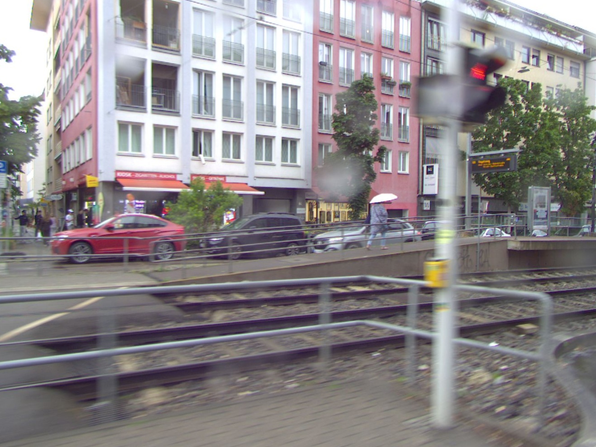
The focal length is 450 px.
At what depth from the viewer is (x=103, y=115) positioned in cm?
1946

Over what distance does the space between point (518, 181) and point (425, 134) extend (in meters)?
32.0

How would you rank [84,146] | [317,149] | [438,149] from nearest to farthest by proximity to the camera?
[438,149] < [84,146] < [317,149]

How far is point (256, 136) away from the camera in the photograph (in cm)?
2510

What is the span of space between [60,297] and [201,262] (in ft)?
16.6

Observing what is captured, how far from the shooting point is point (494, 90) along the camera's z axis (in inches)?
134

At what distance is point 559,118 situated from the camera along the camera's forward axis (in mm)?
42886

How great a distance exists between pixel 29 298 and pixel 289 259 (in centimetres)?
670

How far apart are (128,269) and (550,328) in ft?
29.5

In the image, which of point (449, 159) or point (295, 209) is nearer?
point (449, 159)

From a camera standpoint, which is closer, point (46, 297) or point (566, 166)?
point (46, 297)

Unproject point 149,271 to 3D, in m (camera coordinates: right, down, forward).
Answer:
(-3.74, 1.16, 10.85)

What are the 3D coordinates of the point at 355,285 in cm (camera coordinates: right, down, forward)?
(138, 148, 1124)

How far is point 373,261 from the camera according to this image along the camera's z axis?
44.5ft

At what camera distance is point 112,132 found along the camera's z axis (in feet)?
64.9

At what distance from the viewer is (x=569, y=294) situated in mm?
11275

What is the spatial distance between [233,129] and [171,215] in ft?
22.6

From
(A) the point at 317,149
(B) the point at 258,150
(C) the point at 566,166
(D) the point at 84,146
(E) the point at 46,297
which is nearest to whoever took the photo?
(E) the point at 46,297

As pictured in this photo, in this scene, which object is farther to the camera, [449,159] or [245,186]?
[245,186]

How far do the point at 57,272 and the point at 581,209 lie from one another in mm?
47793

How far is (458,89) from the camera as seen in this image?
3.27 metres

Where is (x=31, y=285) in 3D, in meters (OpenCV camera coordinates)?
(-5.24, 1.18, 8.28)

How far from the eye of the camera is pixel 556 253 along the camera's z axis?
20.1m
